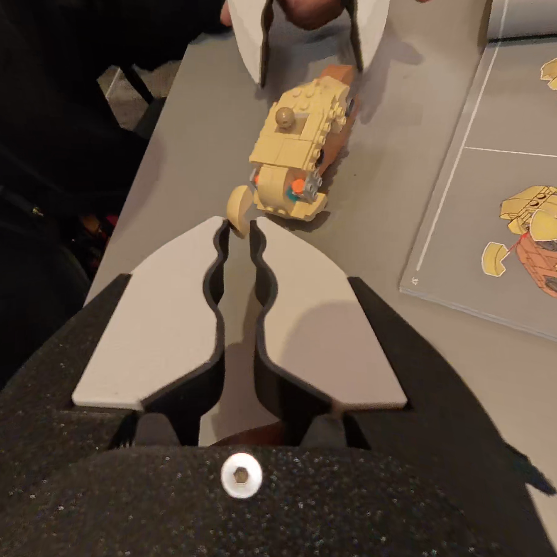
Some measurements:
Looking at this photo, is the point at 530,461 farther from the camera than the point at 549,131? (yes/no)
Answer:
no
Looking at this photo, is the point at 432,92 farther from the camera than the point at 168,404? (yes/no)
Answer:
yes
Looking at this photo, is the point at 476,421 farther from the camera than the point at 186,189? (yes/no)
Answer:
no
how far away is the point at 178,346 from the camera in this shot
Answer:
0.074 m
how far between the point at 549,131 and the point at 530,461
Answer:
0.162 m
